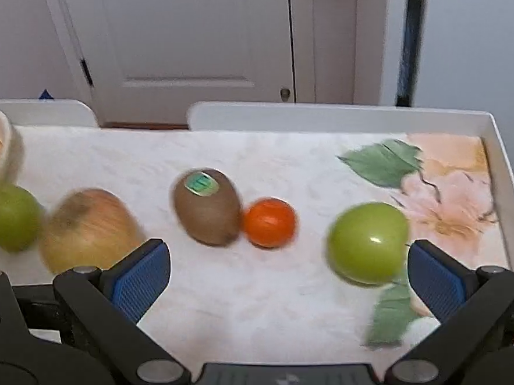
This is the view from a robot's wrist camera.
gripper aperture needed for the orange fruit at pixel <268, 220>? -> I'd estimate 3.7cm.
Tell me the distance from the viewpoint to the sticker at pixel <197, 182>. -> I'd estimate 31.4cm.
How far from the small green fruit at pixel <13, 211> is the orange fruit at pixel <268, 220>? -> That's roughly 20.5cm.
